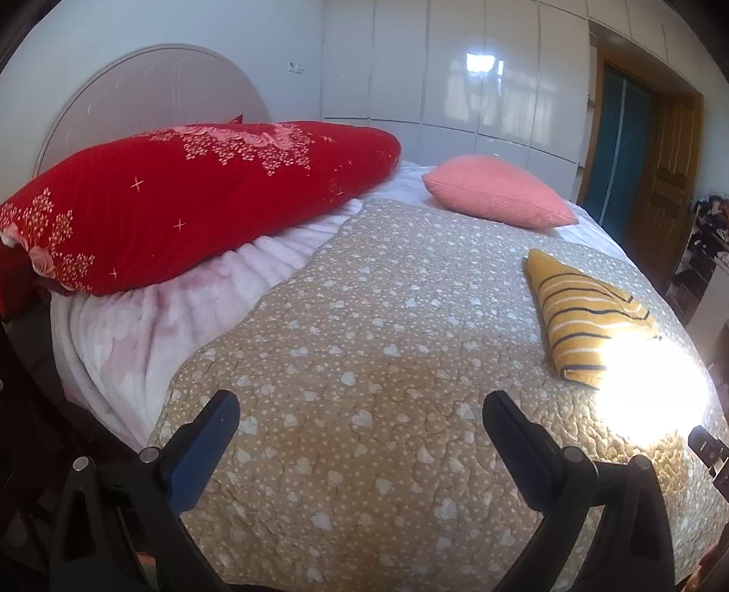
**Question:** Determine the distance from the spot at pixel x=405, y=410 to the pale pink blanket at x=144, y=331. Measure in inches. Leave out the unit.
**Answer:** 12.3

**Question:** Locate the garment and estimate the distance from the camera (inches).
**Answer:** x=584, y=312, 10.8 inches

